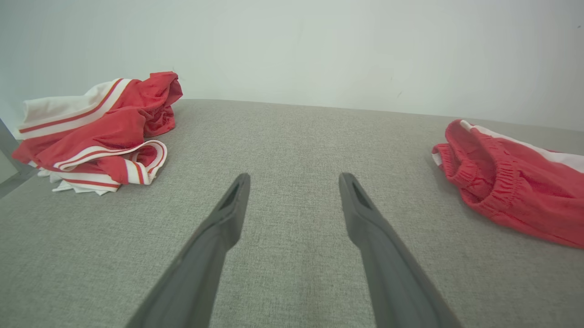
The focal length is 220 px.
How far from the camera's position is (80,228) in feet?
0.661

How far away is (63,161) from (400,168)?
36.6cm

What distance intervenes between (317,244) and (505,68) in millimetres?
686

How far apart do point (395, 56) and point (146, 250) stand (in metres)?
0.617

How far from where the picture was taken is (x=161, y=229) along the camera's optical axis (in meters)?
0.202

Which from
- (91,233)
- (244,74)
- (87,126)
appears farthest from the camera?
(244,74)

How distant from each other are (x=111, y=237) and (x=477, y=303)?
0.309 metres

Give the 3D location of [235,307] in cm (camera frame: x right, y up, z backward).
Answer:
(-4.1, -9.7, -15.9)

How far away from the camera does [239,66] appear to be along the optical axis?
22.27 inches

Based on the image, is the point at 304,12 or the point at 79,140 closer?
the point at 79,140

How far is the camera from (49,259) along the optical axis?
178mm

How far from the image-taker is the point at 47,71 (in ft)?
1.956

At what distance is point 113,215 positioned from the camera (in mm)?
213

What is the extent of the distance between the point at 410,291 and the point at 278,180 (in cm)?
19.8

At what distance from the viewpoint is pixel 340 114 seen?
40.0cm

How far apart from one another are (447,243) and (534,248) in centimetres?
8.4

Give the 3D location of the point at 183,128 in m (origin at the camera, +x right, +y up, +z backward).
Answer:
(-0.172, 0.072, -0.350)

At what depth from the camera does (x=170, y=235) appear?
7.79 inches

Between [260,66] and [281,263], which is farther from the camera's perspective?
[260,66]

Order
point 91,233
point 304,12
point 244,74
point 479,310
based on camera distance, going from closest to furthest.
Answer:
1. point 479,310
2. point 91,233
3. point 304,12
4. point 244,74

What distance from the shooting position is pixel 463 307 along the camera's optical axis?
159mm

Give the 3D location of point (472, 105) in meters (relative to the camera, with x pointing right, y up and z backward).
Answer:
(0.486, 0.185, -0.579)
